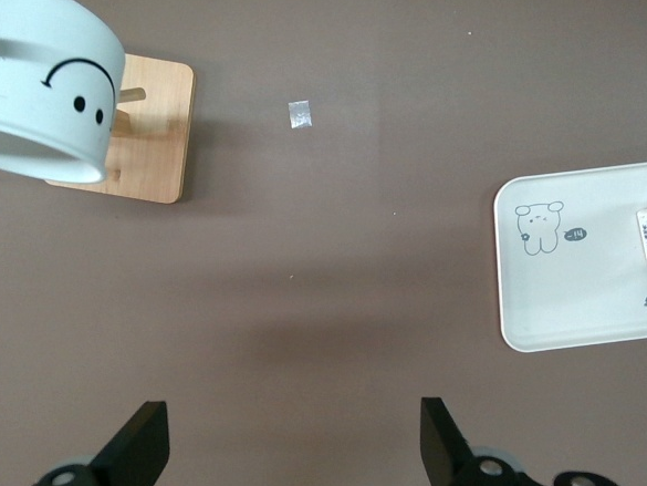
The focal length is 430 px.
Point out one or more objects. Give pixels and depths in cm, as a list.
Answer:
- rack (149, 132): 49.1 cm
- cup (33, 88): 20.7 cm
- small silver scrap (300, 114): 49.8 cm

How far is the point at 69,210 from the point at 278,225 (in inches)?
9.81

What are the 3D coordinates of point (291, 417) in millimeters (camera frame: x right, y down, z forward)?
(-41, 223, 543)

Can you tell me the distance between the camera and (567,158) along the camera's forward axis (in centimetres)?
51.1

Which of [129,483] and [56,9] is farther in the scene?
[56,9]

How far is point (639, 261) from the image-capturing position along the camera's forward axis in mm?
527

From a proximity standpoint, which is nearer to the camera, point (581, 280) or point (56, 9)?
point (56, 9)

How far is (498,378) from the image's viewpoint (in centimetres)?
54.2

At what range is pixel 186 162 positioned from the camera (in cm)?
50.3

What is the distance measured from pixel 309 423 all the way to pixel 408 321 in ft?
0.599

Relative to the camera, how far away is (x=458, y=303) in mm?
530

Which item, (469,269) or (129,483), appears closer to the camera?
(129,483)

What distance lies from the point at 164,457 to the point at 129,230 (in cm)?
41.6

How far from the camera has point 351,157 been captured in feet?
1.660

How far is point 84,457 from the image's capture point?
0.541 metres

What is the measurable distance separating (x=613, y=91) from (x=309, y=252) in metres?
0.407

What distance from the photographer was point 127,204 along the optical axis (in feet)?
1.666

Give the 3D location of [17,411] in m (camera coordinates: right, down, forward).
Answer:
(-0.387, 0.212, 0.534)
